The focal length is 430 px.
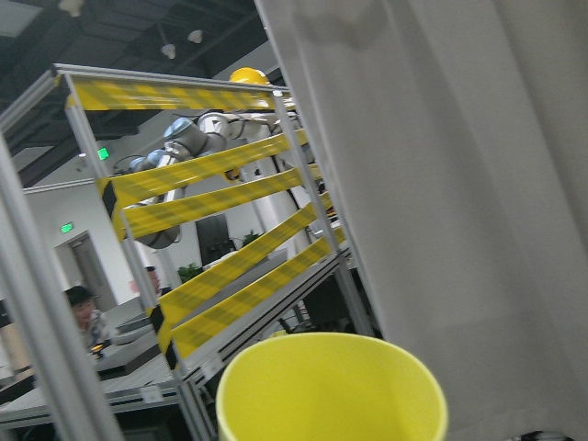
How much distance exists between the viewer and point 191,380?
1.211 meters

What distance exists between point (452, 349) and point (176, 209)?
0.948 meters

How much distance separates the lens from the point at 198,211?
4.867 feet

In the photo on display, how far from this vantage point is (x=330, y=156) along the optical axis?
0.805m

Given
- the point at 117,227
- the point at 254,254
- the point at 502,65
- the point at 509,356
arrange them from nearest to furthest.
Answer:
the point at 502,65, the point at 509,356, the point at 117,227, the point at 254,254

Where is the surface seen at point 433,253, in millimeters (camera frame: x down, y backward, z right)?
(57, -790, 257)

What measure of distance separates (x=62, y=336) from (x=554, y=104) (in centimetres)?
71.8

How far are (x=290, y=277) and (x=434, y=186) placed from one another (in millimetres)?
1135

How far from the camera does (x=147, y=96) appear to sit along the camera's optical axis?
142.2 centimetres

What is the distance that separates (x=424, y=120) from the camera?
0.750m

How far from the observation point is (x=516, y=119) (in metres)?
0.629

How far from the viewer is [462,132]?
2.320ft

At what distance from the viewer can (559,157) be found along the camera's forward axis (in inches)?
26.06

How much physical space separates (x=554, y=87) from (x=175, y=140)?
4.611 ft

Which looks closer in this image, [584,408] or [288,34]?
[584,408]

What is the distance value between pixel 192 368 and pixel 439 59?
1026 millimetres

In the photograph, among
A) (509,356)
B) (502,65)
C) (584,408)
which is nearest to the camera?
(502,65)

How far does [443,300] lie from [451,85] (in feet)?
1.263

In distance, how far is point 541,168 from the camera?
2.056 ft

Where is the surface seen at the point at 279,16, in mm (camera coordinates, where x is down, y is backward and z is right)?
(-390, -809, -27)

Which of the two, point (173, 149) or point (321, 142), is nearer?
point (321, 142)

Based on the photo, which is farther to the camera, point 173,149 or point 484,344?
point 173,149

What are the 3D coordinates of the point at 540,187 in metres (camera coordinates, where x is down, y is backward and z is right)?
(-0.051, -0.629, 0.364)
